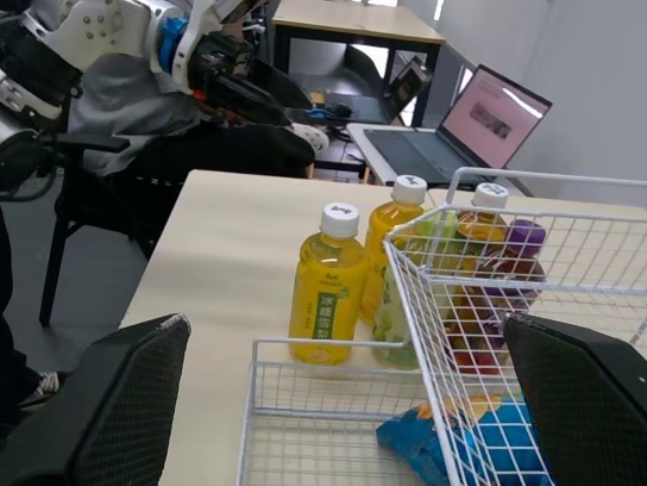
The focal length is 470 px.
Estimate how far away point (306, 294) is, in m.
0.376
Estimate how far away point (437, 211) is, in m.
0.268
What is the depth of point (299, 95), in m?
0.435
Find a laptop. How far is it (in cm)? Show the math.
Position in the image: (495, 114)
Endpoints: (395, 171), (532, 93)
Span in the image = sqrt((532 - 395)^2 + (171 - 93)^2) = 158 px
Physical span ≈ 33.7 cm
Depth = focal length * physical span / span in the image = 470 * 33.7 / 158 = 100.2 cm
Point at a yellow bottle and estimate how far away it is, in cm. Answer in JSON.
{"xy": [331, 270], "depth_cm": 35.8}
